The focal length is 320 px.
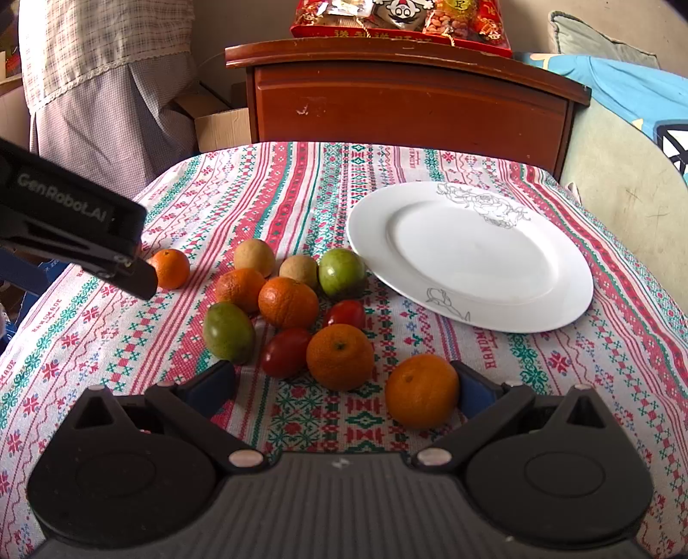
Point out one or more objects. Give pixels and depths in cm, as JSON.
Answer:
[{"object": "white plate", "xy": [471, 254], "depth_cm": 23.3}, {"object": "red snack package", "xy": [399, 19], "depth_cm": 40.4}, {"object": "green round fruit", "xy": [341, 271], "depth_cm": 18.6}, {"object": "red cherry tomato", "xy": [285, 357], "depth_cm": 15.0}]

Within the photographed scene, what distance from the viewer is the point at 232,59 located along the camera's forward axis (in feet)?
1.005

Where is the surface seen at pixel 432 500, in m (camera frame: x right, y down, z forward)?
(0.016, 0.036, 0.044)

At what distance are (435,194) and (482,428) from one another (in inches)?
10.79

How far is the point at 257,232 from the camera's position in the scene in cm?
26.0

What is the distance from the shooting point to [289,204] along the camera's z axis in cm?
29.5

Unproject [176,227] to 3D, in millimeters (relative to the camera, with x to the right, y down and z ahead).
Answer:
(-156, -60, 274)

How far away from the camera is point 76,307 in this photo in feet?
0.611

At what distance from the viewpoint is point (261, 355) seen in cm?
15.3

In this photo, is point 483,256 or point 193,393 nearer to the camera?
point 193,393

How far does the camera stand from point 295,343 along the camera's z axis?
6.05 inches

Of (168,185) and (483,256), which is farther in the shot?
(168,185)

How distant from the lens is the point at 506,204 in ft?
0.945

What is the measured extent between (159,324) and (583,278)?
30.6 cm

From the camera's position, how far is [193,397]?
0.097 metres

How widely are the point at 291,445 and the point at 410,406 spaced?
0.052 meters

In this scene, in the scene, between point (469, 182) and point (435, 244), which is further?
point (469, 182)

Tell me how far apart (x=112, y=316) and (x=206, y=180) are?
0.778 feet
